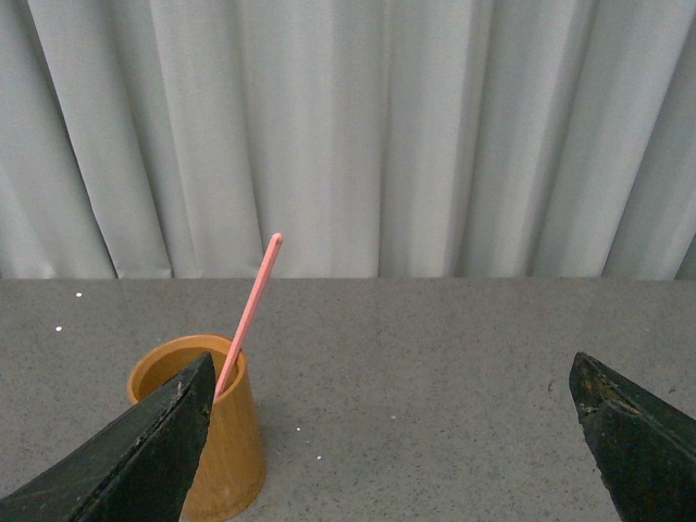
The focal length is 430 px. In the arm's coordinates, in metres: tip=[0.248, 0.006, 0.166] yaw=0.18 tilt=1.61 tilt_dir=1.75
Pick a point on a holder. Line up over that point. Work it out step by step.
Holder: pixel (224, 436)
Spot straight below the gripper: below the image
Gap right in the image ≈ -0.100 m
Gap up in the image ≈ 0.134 m
Image right, in the arm's axes = (cos(yaw), sin(yaw)) = (cos(0.18), sin(0.18)) = (0.984, 0.179)
Image up, in the arm's axes = (-sin(yaw), cos(yaw)) = (-0.179, 0.984)
Move = gap right * image right + gap up * image up = -0.100 * (0.984, 0.179) + 0.134 * (-0.179, 0.984) = (-0.122, 0.114) m
New position = tip + move = (0.248, 0.006) + (-0.122, 0.114) = (0.126, 0.120) m
Length of the move = sqrt((-0.122)^2 + 0.114^2) = 0.167 m
Lined up before moving (within 0.02 m)? 0.167 >= 0.02, so no
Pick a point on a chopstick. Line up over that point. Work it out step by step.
Chopstick: pixel (252, 308)
Spot straight below the gripper: below the image
Gap right in the image ≈ -0.079 m
Gap up in the image ≈ 0.183 m
Image right, in the arm's axes = (cos(yaw), sin(yaw)) = (cos(0.18), sin(0.18)) = (0.984, 0.179)
Image up, in the arm's axes = (-sin(yaw), cos(yaw)) = (-0.179, 0.984)
Move = gap right * image right + gap up * image up = -0.079 * (0.984, 0.179) + 0.183 * (-0.179, 0.984) = (-0.110, 0.166) m
New position = tip + move = (0.248, 0.006) + (-0.110, 0.166) = (0.138, 0.172) m
Length of the move = sqrt((-0.110)^2 + 0.166^2) = 0.199 m
Lined up before moving (within 0.02 m)? 0.199 >= 0.02, so no
